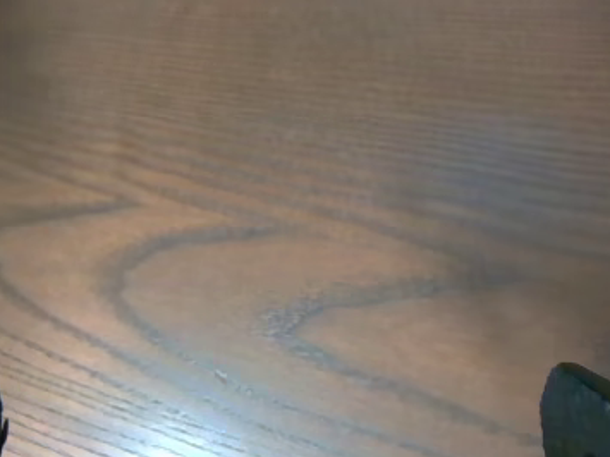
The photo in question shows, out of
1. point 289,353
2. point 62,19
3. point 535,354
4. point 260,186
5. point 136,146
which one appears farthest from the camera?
point 62,19

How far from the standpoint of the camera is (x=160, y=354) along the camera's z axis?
271 millimetres

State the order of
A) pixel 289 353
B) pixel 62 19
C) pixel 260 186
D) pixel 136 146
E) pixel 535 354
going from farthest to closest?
pixel 62 19
pixel 136 146
pixel 260 186
pixel 289 353
pixel 535 354

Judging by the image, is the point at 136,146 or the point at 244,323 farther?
the point at 136,146

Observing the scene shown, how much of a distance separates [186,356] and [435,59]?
0.193 meters

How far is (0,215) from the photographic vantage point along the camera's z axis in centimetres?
31.4

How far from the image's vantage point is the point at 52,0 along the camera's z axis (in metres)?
0.353

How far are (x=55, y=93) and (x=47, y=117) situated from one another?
0.054ft

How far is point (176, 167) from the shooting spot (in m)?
0.298

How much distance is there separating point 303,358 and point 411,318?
0.052 metres

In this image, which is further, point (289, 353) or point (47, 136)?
point (47, 136)

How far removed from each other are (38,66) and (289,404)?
0.260 m

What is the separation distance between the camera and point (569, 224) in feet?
0.816

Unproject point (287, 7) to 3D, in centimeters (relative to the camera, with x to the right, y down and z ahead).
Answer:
(-1.0, -12.6, 31.1)

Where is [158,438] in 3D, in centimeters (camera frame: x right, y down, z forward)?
(-6.9, 9.9, 26.1)

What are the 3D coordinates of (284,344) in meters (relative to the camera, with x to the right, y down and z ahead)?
(-0.010, 0.053, 0.260)

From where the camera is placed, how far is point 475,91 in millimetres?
274

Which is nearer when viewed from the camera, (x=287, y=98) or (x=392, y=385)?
(x=392, y=385)

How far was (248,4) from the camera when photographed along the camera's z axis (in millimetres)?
318

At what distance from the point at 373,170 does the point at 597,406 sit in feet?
0.651

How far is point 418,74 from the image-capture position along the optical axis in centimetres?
28.3

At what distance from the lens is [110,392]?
0.271 metres

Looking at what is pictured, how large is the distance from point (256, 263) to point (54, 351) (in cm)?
11.7
